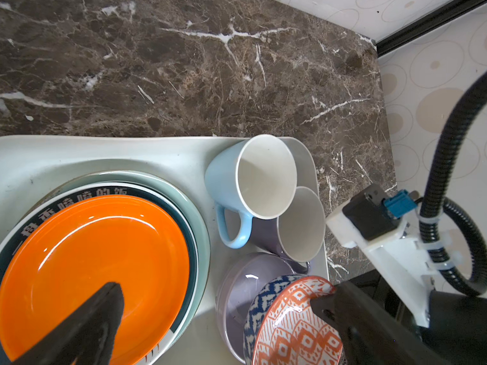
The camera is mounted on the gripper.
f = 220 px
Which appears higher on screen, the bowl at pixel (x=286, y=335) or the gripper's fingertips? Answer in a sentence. The gripper's fingertips are higher in the image.
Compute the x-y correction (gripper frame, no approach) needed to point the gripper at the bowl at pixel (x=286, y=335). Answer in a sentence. The alignment correction needed for the bowl at pixel (x=286, y=335) in the end effector's frame is 2.4 inches right and 5.5 inches down.
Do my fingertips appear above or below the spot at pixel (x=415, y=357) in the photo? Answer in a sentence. In the photo, the fingertips are above the spot at pixel (x=415, y=357).
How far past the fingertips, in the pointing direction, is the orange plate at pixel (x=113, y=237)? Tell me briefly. 3.9 inches.
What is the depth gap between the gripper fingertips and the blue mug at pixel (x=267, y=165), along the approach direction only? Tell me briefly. Something like 7.0 inches.
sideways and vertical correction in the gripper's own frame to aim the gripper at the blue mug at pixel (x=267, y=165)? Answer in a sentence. It's 2.0 inches right and 0.9 inches down in the gripper's frame.
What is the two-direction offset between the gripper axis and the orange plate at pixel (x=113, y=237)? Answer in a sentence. Shift 4.2 inches left and 2.3 inches down.
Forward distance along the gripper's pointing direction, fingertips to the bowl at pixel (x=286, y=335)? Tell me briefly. Something like 2.4 inches.
